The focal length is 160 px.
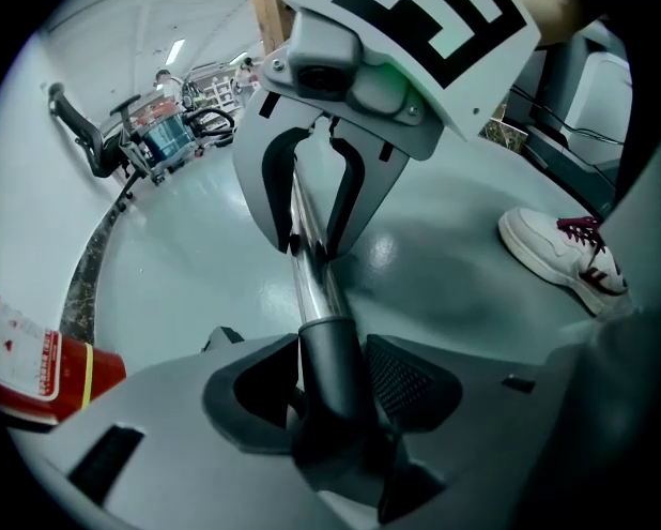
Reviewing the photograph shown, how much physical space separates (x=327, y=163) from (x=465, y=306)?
0.378m

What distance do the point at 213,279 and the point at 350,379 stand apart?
212 mm

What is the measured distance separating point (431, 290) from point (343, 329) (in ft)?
0.367

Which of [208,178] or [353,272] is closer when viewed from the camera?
[353,272]

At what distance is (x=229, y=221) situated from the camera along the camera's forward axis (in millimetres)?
266

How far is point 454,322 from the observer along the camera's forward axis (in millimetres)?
131

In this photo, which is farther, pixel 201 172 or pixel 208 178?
pixel 201 172

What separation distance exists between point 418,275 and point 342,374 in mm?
130

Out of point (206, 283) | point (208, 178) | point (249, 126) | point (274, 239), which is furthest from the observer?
point (208, 178)

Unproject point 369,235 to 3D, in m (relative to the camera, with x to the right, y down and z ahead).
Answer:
(0.051, -0.039, 0.203)

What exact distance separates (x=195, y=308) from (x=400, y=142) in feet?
0.894

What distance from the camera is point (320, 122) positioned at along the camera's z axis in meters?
0.651

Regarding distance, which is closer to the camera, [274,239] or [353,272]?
[274,239]

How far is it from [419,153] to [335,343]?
12.7 cm

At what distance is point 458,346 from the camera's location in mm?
119

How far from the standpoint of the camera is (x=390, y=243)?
0.191 m

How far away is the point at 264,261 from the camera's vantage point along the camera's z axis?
202mm

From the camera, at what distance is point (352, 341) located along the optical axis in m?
0.098

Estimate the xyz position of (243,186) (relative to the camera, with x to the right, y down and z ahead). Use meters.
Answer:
(-0.057, -0.051, 0.092)

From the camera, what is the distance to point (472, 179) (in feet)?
0.834

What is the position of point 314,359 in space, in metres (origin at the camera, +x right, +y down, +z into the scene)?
(-0.010, 0.057, 0.090)

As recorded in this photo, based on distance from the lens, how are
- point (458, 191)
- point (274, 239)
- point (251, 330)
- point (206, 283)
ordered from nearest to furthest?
1. point (274, 239)
2. point (251, 330)
3. point (206, 283)
4. point (458, 191)

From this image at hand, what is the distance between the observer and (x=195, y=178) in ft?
1.591
